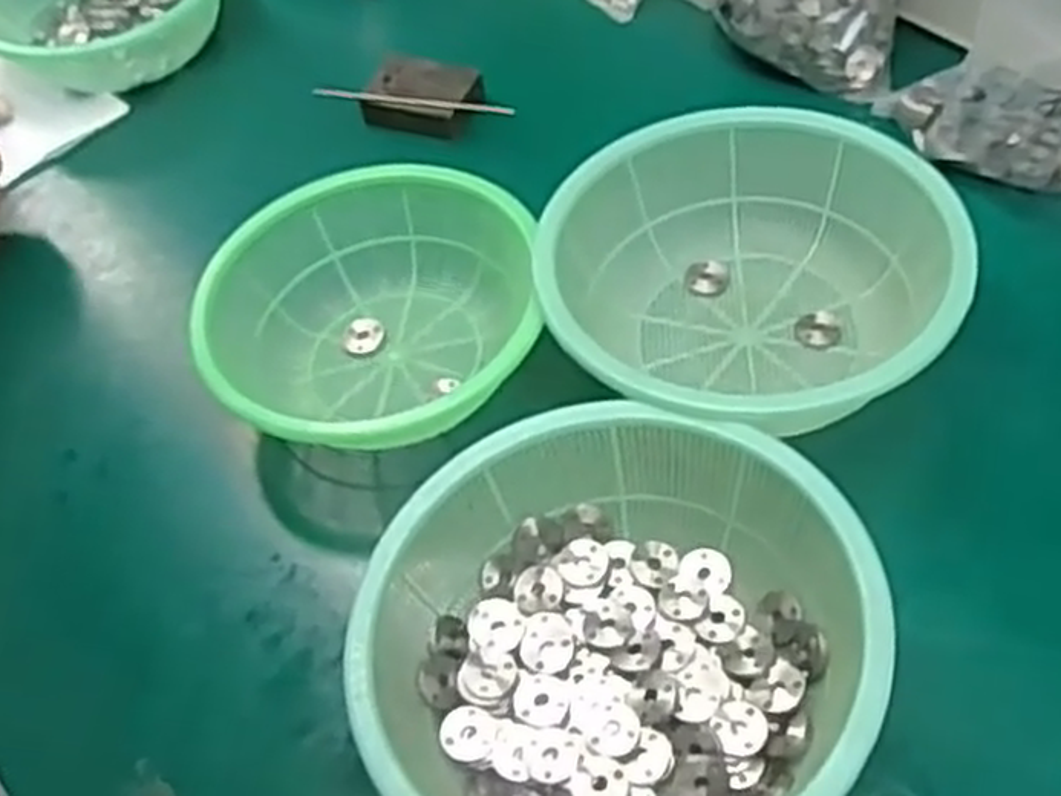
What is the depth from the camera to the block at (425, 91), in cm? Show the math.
Edges: (313, 90), (512, 114)
Actual span across the view ≈ 11.8 cm
Span in the image = √((512 − 313)² + (114 − 90)²) = 200 px
Focal length ≈ 1150 px
Distance = focal length × actual span ÷ span in the image = 1150 × 11.8 ÷ 200 = 67.8 cm
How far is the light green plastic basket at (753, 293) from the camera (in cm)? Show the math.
Edges: (534, 271), (978, 271)
Actual span across the view ≈ 20.2 cm
Span in the image = 978 − 534 = 444 px
Distance = focal length × actual span ÷ span in the image = 1150 × 20.2 ÷ 444 = 52.3 cm
